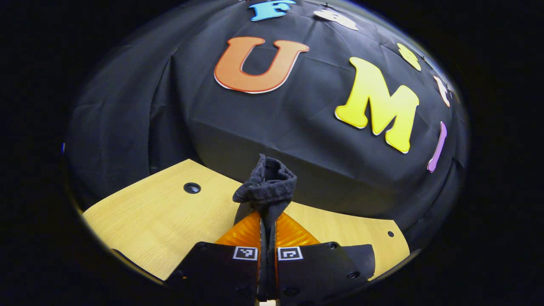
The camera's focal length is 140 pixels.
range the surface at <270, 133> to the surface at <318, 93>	7.8 inches
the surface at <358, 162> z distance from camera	14.6 inches
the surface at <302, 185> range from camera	17.1 inches
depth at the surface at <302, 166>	16.1 inches
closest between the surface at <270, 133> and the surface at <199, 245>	The surface at <199, 245>
